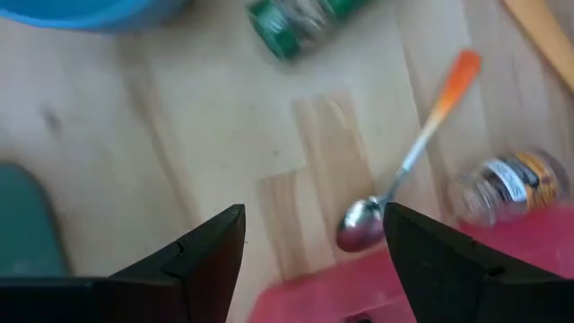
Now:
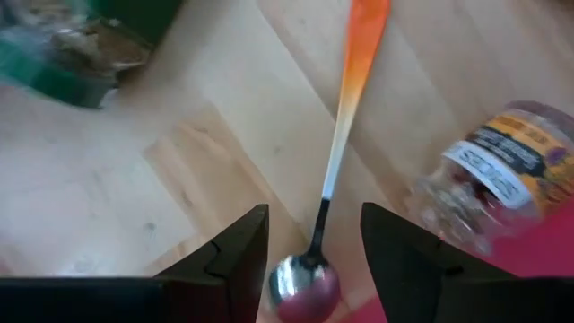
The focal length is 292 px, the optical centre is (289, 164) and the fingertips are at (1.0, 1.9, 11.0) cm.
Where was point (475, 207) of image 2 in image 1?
[494, 195]
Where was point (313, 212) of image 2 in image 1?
[388, 177]
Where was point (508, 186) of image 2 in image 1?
[517, 188]
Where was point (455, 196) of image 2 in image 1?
[485, 186]
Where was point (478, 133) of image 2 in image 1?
[507, 157]
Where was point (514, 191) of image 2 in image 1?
[519, 192]
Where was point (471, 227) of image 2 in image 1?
[490, 205]
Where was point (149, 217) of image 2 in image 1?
[277, 145]
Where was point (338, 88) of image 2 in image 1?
[430, 104]
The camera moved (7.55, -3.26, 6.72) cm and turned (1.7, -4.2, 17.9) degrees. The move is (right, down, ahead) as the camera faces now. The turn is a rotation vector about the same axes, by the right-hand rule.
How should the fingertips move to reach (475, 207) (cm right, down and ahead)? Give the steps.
Match in image 1: (494, 195)
Lens distortion: small
With the camera's turn undone = (494, 195) rotated by (-1.7, 4.2, -17.9) degrees = (529, 134)
Shift in y = 134 − 207 = -73 px
Pixels from centre = 134 − 164 = -30 px
Depth = (focal length × move down − pixels from centre × move ahead) / shift = (292 × (-3.26) − (-30) × 6.72) / (-73) = (-951.92 − (-201.6)) / (-73) = -750.32 / (-73) = 10.3 cm
Right of the camera ≈ 6.7 cm
Down from the camera ≈ 1.6 cm
Offset = (right, down, depth) − fingertips = (6.7, 1.6, 10.3) − (1.0, 1.9, 11.0) = (5.7, -0.3, -0.7) cm
Between the fingers? no
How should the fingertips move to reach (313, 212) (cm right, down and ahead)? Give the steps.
Match in image 1: (388, 177)
Lens distortion: small
With the camera's turn undone = (388, 177) rotated by (-1.7, 4.2, -17.9) degrees = (413, 151)
Shift in x = 413 − 313 = 100 px
Pixels from centre = 413 − 289 = 124 px
Depth = (focal length × move right − pixels from centre × move ahead) / shift = (292 × 7.55 − 124 × 6.72) / 100 = (2204.6 − 833.28) / 100 = 1371.32 / 100 = 13.7 cm
Right of the camera = (x − centre x) × depth / focal length = (313 − 289) × 13.7 / 292 = 1.1 cm
Down from the camera = (y − centre y) × depth / focal length = (212 − 164) × 13.7 / 292 = 2.3 cm
Offset = (right, down, depth) − fingertips = (1.1, 2.3, 13.7) − (1.0, 1.9, 11.0) = (0.1, 0.4, 2.7) cm
Between the fingers? no
